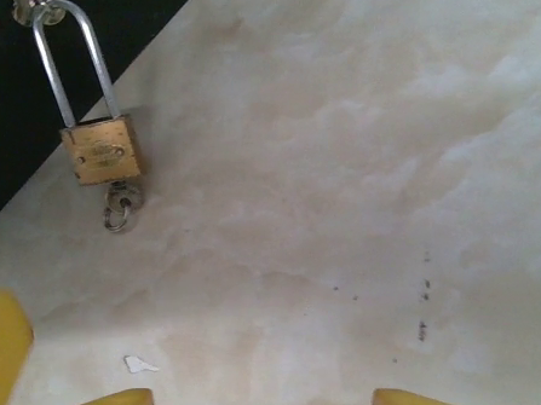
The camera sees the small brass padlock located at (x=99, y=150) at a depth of 19.9 centimeters.
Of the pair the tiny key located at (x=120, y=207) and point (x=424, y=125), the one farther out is the tiny key located at (x=120, y=207).
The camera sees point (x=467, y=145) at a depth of 17.4 centimeters.
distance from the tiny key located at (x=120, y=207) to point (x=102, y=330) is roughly 5.5 centimeters
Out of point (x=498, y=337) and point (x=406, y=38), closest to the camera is point (x=498, y=337).
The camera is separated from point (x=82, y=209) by 22.2 centimeters.
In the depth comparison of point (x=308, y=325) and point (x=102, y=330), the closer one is point (x=308, y=325).
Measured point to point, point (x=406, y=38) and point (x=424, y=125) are 3.8 centimeters apart.
